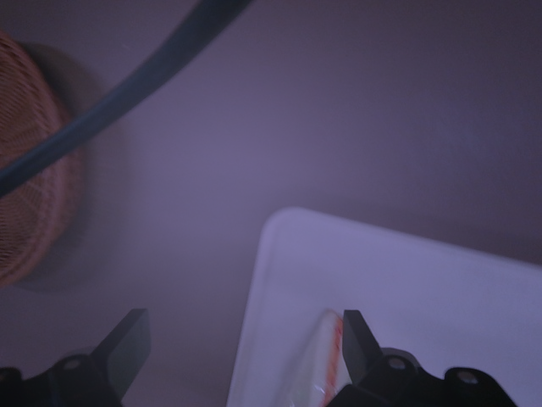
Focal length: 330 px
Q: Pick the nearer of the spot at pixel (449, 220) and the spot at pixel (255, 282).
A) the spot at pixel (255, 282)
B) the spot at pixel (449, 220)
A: B
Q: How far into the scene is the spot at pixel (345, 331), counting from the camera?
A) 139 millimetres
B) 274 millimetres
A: A
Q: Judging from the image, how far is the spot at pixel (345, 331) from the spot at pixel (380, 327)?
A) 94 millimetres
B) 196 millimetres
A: B
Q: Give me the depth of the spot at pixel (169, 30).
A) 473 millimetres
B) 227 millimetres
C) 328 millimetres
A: C
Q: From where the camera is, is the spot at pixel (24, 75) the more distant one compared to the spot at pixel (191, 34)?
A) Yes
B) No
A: A
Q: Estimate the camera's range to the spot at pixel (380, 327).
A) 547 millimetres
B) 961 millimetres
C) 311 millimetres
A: C
